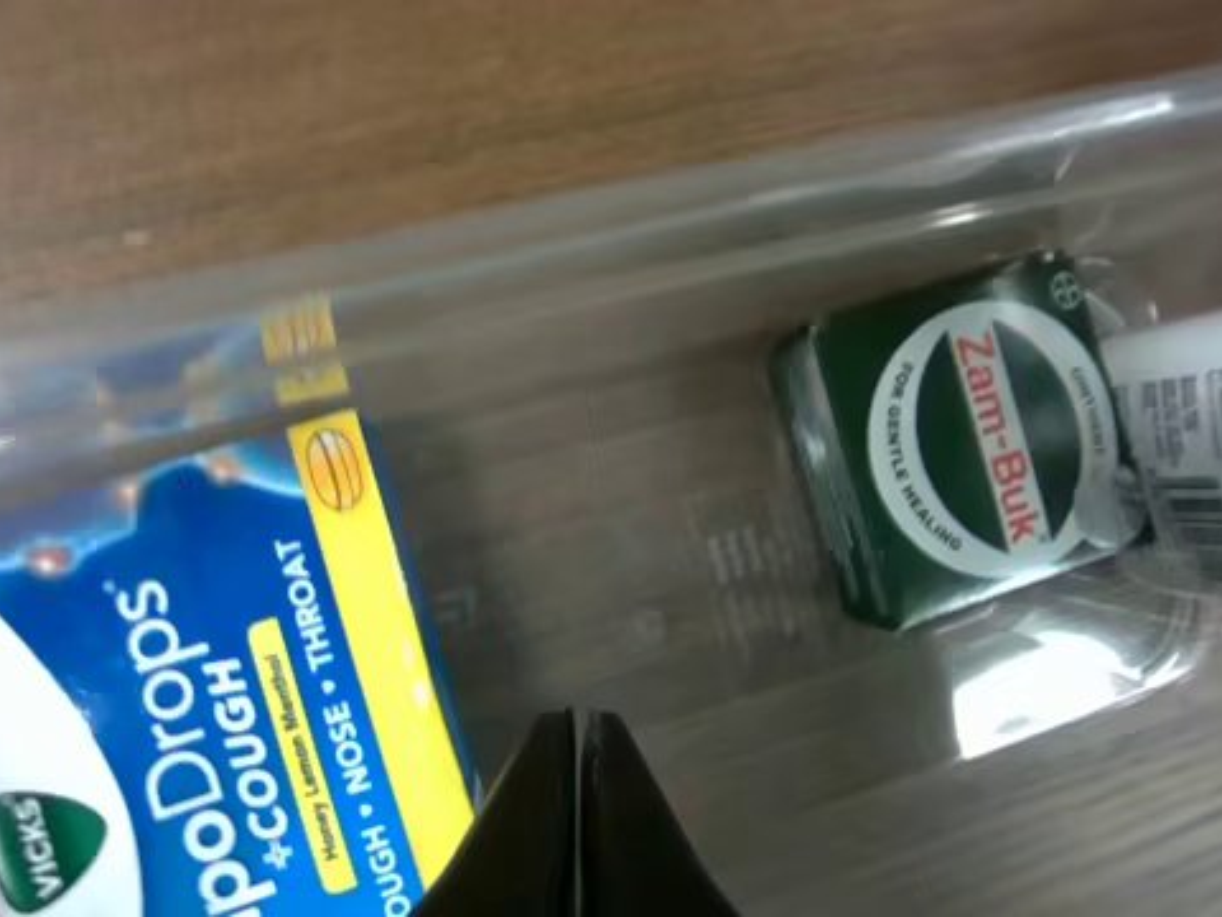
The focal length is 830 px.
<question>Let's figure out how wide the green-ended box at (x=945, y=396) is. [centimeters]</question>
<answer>Around 6cm, I'd say.</answer>
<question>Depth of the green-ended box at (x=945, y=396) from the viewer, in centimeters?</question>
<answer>The camera is 16cm from the green-ended box at (x=945, y=396).</answer>
